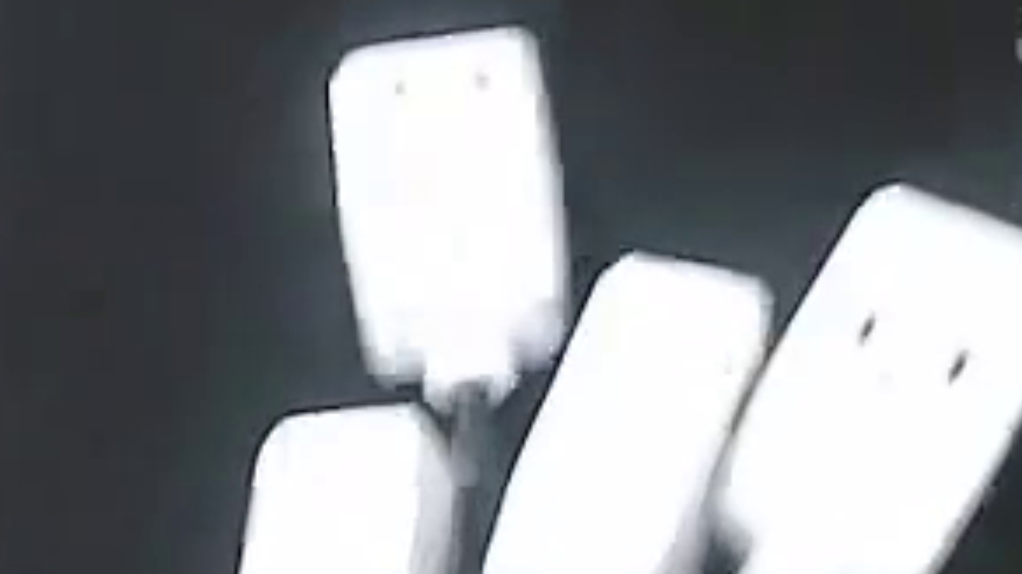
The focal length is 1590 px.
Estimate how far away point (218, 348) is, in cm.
24.1
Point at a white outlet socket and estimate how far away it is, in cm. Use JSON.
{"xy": [915, 358], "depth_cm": 20.3}
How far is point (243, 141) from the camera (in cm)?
25.8
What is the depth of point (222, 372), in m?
0.239
